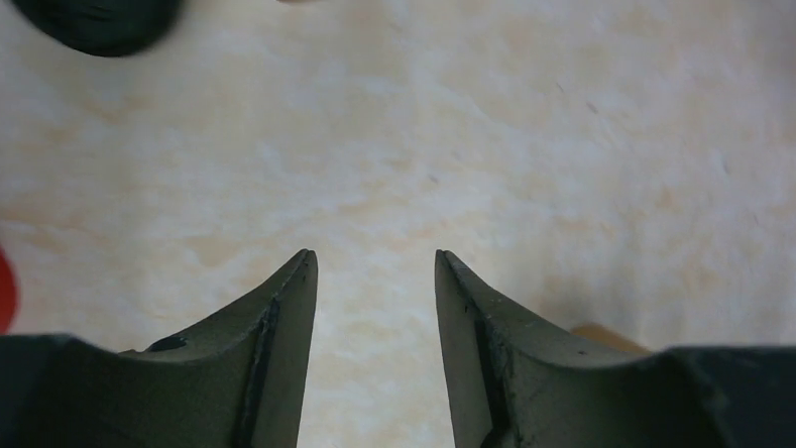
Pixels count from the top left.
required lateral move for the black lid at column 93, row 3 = left
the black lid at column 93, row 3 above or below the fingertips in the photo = above
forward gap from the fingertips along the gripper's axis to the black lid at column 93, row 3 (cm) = 17.4
